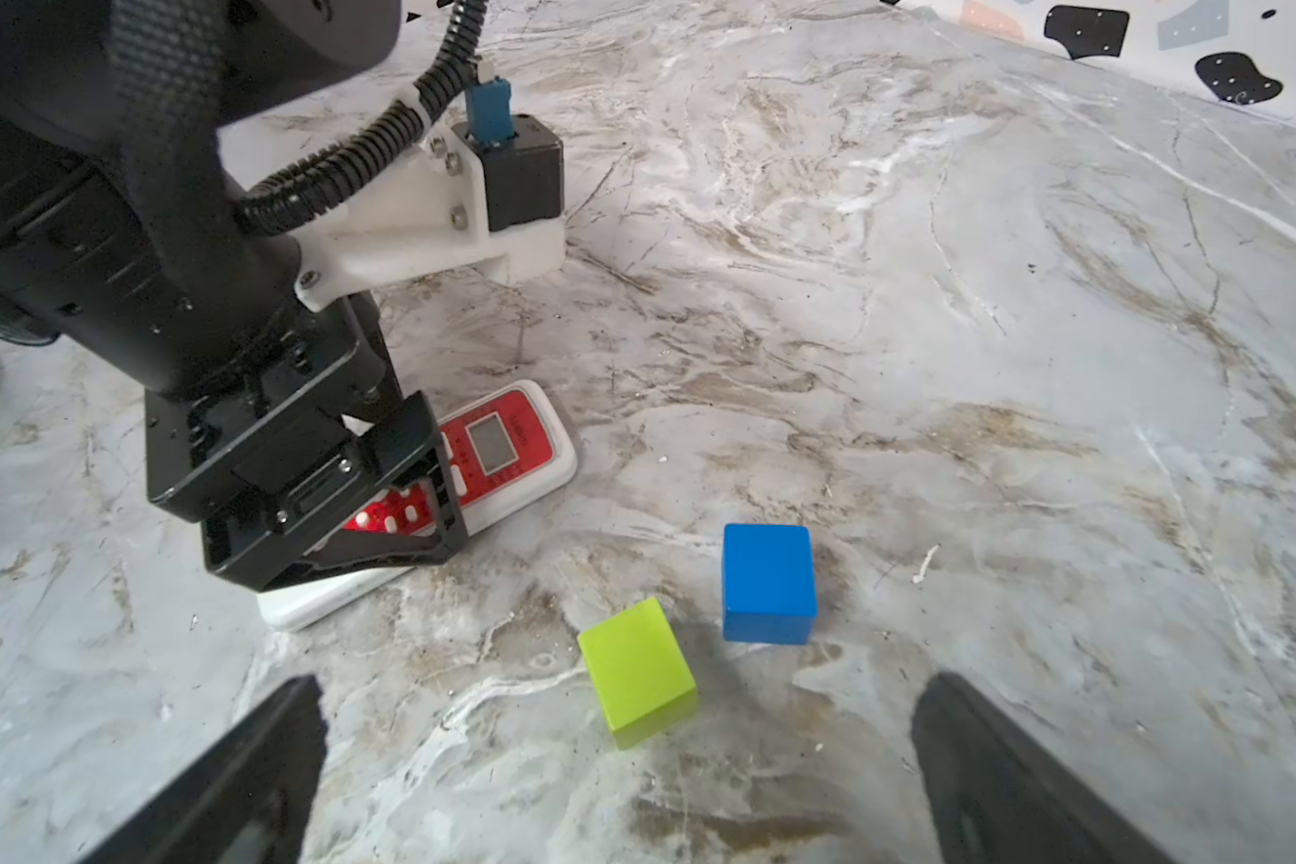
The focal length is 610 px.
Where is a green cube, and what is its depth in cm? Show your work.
Location: (633, 656)
Edge pixels: (597, 691), (681, 654)
Apparent span = √((681 − 597)² + (691 − 654)²) = 92 px
True span ≈ 2.8 cm
Distance from the camera = focal length × true span ÷ apparent span = 610 × 2.8 ÷ 92 = 18.6 cm
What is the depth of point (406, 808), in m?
0.202
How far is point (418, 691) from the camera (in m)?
0.224
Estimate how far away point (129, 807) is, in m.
0.210
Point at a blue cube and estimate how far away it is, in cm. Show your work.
Location: (766, 584)
Edge pixels: (723, 584), (815, 584)
Apparent span = 815 − 723 = 92 px
True span ≈ 3.1 cm
Distance from the camera = focal length × true span ÷ apparent span = 610 × 3.1 ÷ 92 = 20.6 cm
